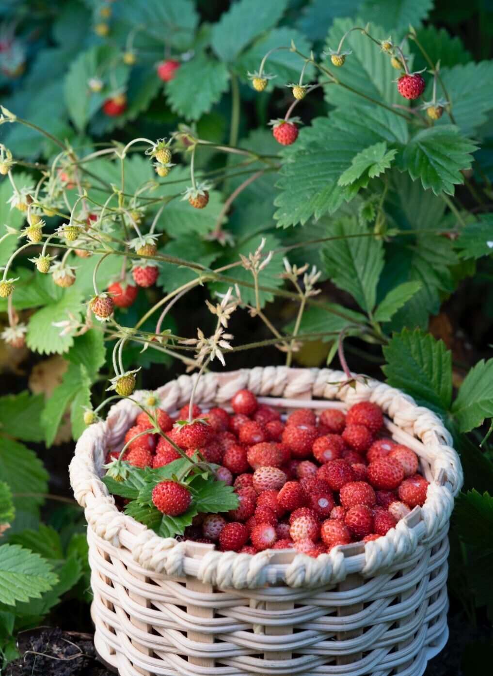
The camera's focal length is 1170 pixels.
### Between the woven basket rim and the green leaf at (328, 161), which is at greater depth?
the green leaf

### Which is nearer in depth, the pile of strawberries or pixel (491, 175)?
the pile of strawberries

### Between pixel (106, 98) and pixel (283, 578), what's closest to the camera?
pixel (283, 578)

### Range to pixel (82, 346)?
55.5 cm

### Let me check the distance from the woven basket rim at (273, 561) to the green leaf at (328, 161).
19.0 cm

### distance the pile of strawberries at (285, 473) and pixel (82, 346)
13.0 cm

